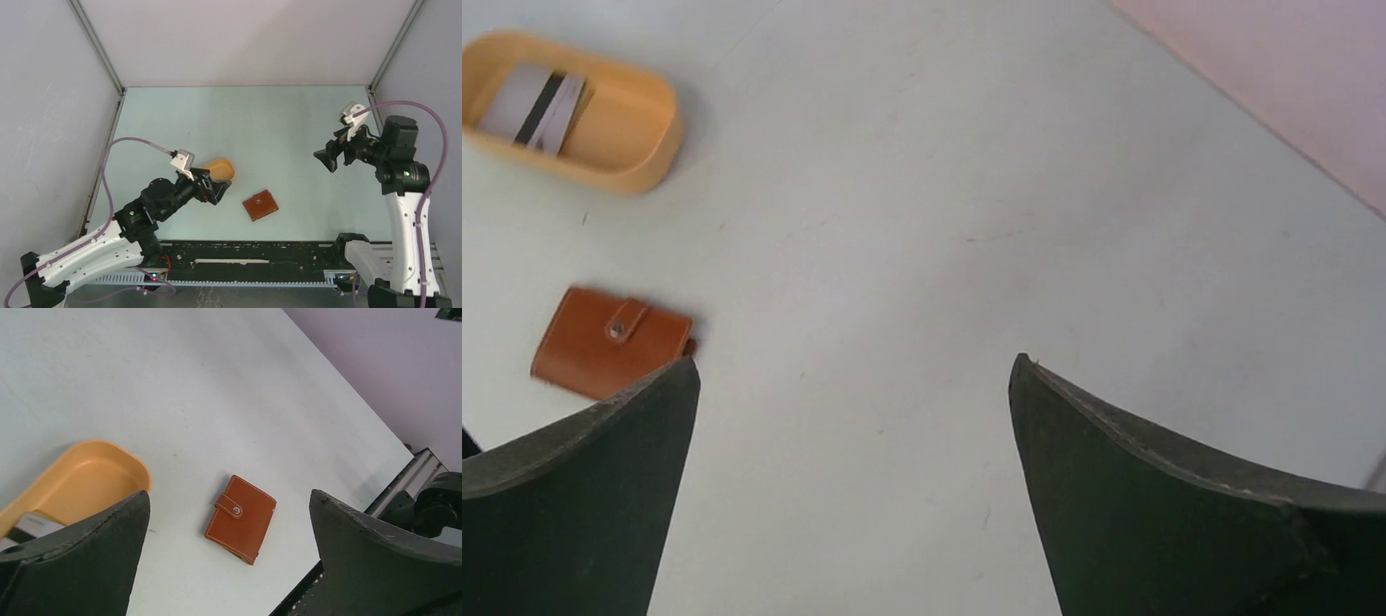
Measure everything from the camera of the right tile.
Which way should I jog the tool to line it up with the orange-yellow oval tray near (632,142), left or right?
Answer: left
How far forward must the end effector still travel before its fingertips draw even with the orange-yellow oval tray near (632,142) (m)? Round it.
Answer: approximately 0.34 metres
